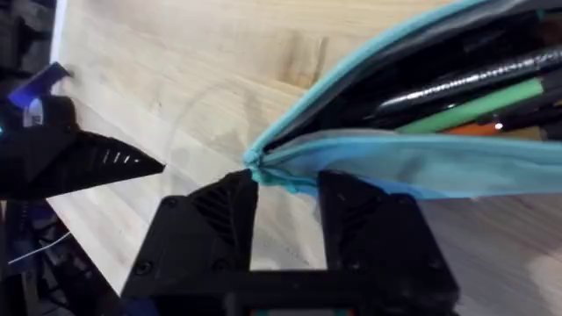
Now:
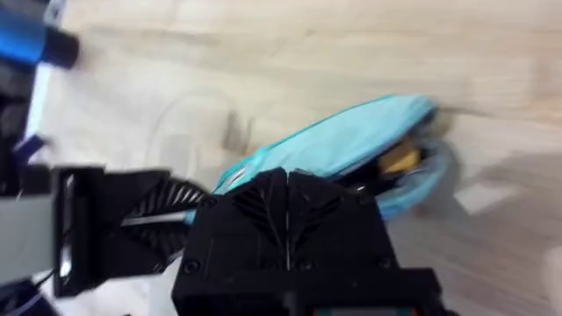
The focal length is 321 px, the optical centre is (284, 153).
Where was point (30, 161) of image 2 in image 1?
[51, 94]
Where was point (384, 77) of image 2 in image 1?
out of view
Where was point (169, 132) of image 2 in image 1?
[209, 58]
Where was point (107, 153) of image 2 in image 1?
[134, 84]
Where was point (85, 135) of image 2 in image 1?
[109, 64]
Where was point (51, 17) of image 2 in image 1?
out of view
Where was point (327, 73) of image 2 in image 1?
out of view
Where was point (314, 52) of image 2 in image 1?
out of view
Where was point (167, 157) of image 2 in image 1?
[206, 91]
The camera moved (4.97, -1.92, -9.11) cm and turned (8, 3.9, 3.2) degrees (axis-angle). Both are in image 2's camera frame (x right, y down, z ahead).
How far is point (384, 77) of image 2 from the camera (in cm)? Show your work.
Match in image 1: out of view, so can't triangulate
Depth: about 29.2 cm
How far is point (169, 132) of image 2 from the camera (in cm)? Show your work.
Match in image 1: (209, 58)
Lens distortion: small
With the camera's turn undone = (209, 58) rotated by (-8, -3.9, -3.2) degrees = (184, 109)
Parallax in y = 109 - 132 = -23 px
Pixels from centre = 109 - 153 = -44 px
Depth = (focal length * move down - pixels from centre * move ahead) / parallax = (321 * (-1.92) - (-44) * (-9.11)) / (-23) = (-616.32 - 400.84) / (-23) = -1017.16 / (-23) = 44.2 cm
